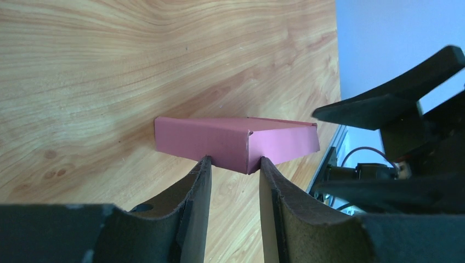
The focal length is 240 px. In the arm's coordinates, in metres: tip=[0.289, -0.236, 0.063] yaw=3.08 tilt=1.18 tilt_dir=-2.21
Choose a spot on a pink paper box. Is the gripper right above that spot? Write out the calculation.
Pink paper box: pixel (238, 139)
Where the gripper would land: (170, 154)
Error right in the image ≈ -0.010 m, ignoring height (the point only appears right of the landing spot because of the viewpoint)
Error up in the image ≈ 0.013 m
Image right, in the arm's axes = (cos(yaw), sin(yaw)) = (cos(3.08), sin(3.08)) = (-0.998, 0.062)
Image up, in the arm's axes = (-sin(yaw), cos(yaw)) = (-0.062, -0.998)
Move = error right × image right + error up × image up = -0.010 × (-0.998, 0.062) + 0.013 × (-0.062, -0.998) = (0.009, -0.014) m
Target = tip + move = (0.289, -0.236) + (0.009, -0.014) = (0.298, -0.250) m
Length of the move = √(0.009² + (-0.014)²) = 0.017 m
Lined up (within 0.02 m)? 0.017 < 0.02, so yes
